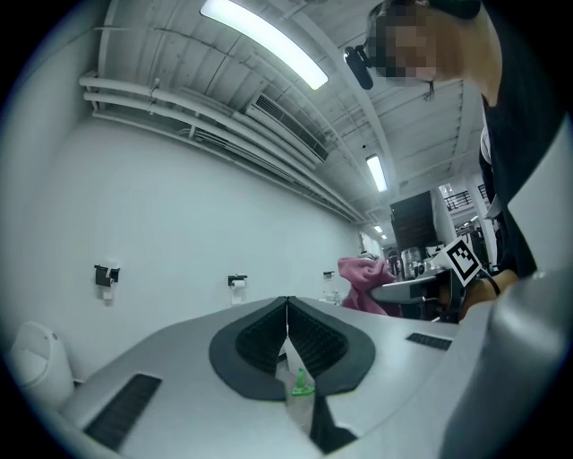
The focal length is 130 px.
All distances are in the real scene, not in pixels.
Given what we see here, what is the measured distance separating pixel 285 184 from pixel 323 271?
5.472 ft

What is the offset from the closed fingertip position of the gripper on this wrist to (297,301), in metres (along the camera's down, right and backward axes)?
(0.004, 0.003, 0.010)

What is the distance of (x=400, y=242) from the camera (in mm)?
3487

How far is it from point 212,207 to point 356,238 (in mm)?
4325

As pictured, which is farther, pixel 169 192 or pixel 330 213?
pixel 330 213

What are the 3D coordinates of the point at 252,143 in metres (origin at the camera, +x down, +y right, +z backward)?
(-1.054, -0.385, -1.470)

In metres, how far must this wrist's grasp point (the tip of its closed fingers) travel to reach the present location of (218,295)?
1.302

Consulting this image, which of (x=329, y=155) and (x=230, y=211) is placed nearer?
(x=230, y=211)

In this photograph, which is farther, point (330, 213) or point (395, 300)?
point (330, 213)

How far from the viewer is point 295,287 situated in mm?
1785

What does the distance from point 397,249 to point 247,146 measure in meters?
5.130

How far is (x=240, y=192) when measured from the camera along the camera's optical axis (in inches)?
63.44

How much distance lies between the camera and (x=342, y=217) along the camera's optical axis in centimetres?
378.8

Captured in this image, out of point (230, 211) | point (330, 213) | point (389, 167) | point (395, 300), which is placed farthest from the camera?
point (330, 213)

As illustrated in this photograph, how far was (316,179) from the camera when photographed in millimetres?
2102

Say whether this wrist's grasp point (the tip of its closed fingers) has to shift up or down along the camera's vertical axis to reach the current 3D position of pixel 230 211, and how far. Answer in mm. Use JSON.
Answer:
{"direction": "up", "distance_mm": 267}

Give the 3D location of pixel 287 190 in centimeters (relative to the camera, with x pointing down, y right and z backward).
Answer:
(-68.9, 5.8, -229.8)

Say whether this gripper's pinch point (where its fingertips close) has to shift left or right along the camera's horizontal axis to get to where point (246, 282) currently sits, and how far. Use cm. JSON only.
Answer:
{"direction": "left", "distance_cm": 40.5}

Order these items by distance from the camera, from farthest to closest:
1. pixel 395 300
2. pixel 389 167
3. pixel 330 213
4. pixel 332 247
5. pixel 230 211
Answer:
pixel 330 213, pixel 332 247, pixel 389 167, pixel 230 211, pixel 395 300

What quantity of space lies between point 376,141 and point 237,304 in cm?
292.2

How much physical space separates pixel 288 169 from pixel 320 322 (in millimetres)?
2009

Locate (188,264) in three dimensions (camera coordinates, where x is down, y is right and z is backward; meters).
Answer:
(0.304, -0.836, -1.019)

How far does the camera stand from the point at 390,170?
2.047 m

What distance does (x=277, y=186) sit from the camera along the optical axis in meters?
2.149

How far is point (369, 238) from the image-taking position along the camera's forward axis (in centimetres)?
457.0

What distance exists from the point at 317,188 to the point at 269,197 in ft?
3.022

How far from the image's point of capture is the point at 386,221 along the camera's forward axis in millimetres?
4150
